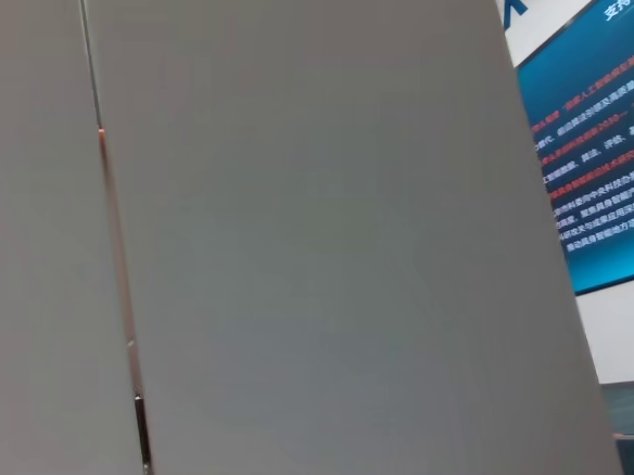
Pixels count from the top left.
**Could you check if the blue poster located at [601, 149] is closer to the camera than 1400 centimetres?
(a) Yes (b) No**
a

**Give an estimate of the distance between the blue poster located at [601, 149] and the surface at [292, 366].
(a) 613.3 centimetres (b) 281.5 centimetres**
a

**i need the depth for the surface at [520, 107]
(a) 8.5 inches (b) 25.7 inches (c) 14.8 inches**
b

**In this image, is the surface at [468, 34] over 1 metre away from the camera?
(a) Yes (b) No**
b

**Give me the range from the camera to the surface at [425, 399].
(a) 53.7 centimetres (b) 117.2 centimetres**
a

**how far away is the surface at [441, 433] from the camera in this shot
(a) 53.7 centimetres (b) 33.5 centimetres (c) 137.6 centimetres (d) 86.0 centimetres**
a

